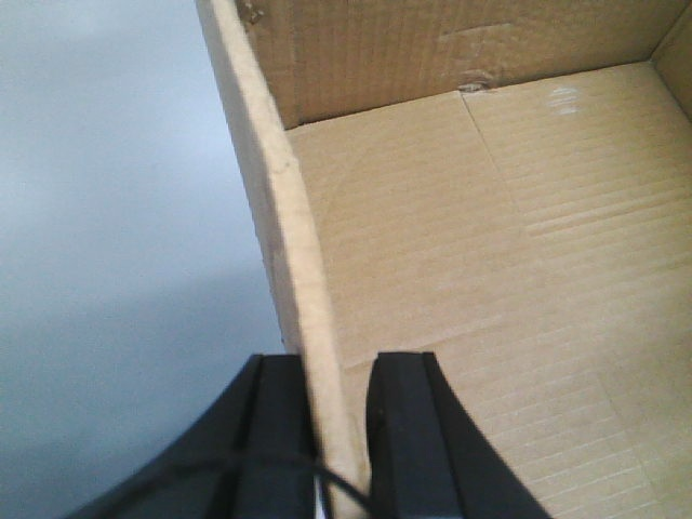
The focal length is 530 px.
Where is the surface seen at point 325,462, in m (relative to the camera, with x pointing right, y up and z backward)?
(-0.001, -0.034, -0.081)

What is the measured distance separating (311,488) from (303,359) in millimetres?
23

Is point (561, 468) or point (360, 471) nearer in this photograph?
point (360, 471)

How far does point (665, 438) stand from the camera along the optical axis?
0.272 metres

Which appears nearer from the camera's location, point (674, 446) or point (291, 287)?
point (291, 287)

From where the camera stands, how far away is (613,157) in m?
0.345

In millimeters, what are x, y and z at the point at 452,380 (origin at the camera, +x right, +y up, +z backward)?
(61, -74, -274)

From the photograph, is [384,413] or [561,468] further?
[561,468]

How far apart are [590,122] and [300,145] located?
0.634 feet

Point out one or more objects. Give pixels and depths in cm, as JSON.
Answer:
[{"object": "carton", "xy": [287, 216], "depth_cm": 9.1}]

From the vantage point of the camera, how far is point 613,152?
0.347 meters

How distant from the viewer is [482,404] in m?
0.271

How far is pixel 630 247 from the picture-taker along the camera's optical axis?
317 mm

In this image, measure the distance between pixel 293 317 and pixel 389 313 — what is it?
0.198 m

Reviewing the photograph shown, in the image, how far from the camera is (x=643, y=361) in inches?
11.32

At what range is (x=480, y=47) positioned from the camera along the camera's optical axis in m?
0.320

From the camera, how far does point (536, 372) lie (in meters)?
0.279

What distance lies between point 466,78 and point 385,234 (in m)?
0.120
